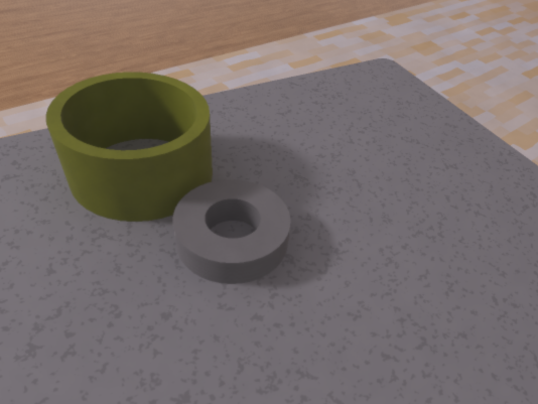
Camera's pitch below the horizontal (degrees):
44 deg
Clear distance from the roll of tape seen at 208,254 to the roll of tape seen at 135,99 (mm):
6mm
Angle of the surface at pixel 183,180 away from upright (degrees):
0 deg
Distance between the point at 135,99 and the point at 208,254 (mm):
136mm
